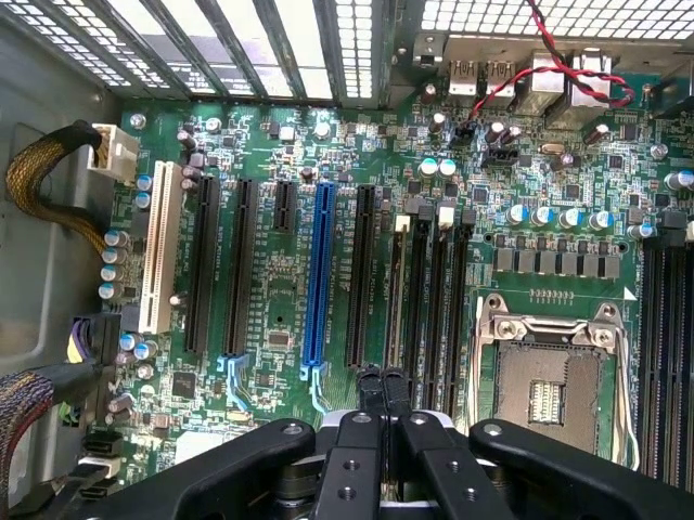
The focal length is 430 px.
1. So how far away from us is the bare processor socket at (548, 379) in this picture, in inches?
8.1 inches.
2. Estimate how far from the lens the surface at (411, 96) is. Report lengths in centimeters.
22.1 centimeters.
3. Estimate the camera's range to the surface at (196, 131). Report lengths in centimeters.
22.6 centimeters.
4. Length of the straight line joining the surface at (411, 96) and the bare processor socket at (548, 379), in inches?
6.2 inches.
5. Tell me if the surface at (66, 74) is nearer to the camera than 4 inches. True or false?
False.
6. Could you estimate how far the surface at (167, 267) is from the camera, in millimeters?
214 millimeters.
